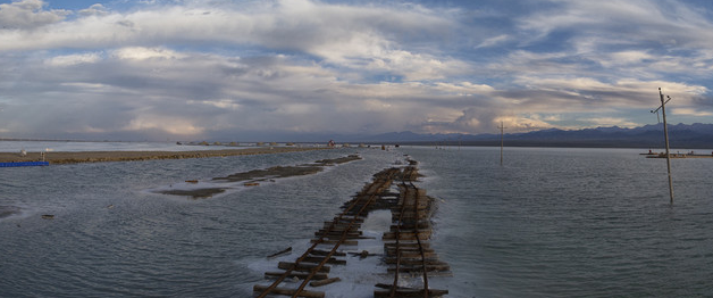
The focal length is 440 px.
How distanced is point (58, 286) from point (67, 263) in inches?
101

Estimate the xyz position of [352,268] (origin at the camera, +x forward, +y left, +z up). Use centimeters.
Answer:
(1306, 6, -349)

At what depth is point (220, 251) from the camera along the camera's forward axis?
16.0 metres

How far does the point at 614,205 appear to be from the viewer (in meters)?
27.0

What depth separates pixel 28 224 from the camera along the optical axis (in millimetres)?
21514

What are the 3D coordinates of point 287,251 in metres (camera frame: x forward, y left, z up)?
(15.52, 2.27, -3.50)

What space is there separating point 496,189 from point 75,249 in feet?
102

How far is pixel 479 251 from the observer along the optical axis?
1580cm

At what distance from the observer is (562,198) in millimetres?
30767

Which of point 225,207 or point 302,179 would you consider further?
point 302,179

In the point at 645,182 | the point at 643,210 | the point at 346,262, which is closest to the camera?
the point at 346,262

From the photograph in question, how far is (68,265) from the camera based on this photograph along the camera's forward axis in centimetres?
1453

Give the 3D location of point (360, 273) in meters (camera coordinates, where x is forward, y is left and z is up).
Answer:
(12.56, -0.16, -3.49)

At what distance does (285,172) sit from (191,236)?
131 feet

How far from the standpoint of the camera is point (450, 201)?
3031 centimetres

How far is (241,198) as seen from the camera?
31.3m

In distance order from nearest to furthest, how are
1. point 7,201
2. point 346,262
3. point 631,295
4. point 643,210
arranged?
1. point 631,295
2. point 346,262
3. point 643,210
4. point 7,201

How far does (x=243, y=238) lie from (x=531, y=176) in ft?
140

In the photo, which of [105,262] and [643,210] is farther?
[643,210]

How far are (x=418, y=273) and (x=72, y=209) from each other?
21989mm

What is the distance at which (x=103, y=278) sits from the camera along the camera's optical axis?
13173mm

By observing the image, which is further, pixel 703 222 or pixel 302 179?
pixel 302 179

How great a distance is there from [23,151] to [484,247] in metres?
87.1
